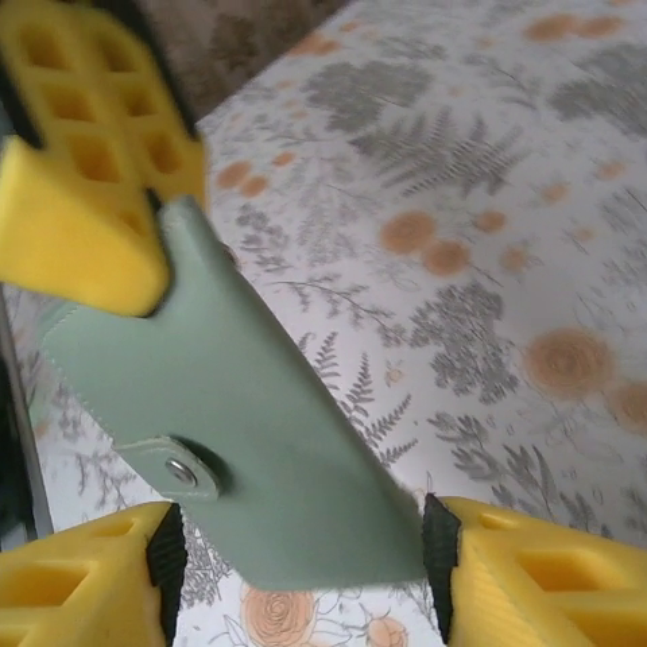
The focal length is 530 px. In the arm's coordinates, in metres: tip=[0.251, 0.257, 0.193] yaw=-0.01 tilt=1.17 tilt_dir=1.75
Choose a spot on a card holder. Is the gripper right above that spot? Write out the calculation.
Card holder: at (240, 418)
Spot straight below the gripper: (376, 578)
Error right in the image ≈ -0.017 m
Error up in the image ≈ 0.029 m
Image right, in the arm's axes = (cos(yaw), sin(yaw)) = (cos(-0.01), sin(-0.01)) = (1.000, -0.010)
Image up, in the arm's axes = (-sin(yaw), cos(yaw)) = (0.010, 1.000)
Move = error right × image right + error up × image up = -0.017 × (1.000, -0.010) + 0.029 × (0.010, 1.000) = (-0.017, 0.029) m
Goal = tip + move = (0.251, 0.257) + (-0.017, 0.029) = (0.234, 0.286) m
Distance to move = √((-0.017)² + 0.029²) = 0.034 m
Lined up (within 0.02 m)? 0.034 ≥ 0.02, so no
